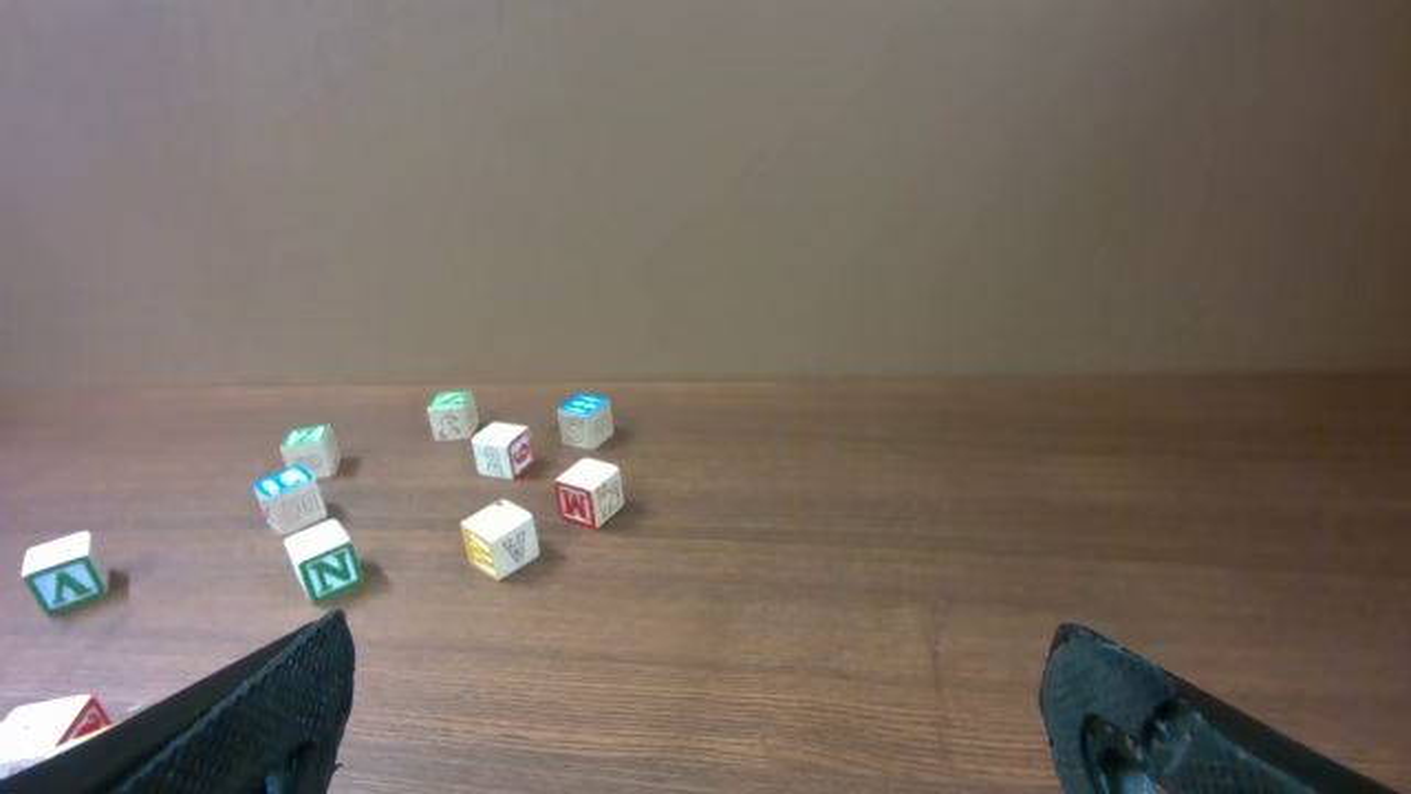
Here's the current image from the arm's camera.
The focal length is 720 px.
**Do you know how wide the number-three block at pixel x=589, y=484 is (mm)? Return JSON.**
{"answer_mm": 41}

